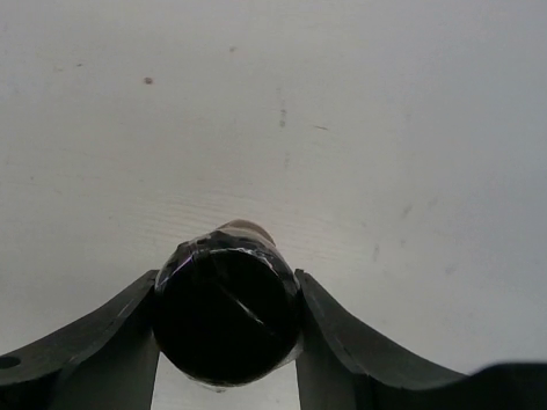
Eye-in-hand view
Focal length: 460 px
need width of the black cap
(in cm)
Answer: 4.1 cm
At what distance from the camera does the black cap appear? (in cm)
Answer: 12.0 cm
